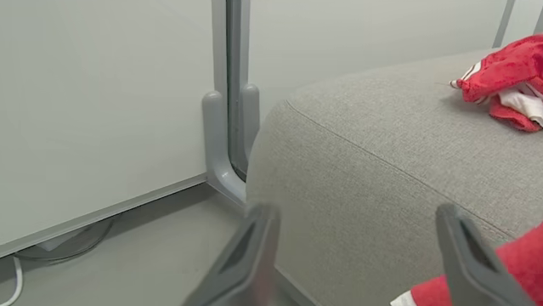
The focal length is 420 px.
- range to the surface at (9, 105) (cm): 60.8
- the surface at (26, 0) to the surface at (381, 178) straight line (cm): 47.3
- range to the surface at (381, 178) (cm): 39.4
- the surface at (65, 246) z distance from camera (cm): 77.7
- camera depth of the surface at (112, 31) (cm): 64.6
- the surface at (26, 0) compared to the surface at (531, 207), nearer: surface at (531, 207)
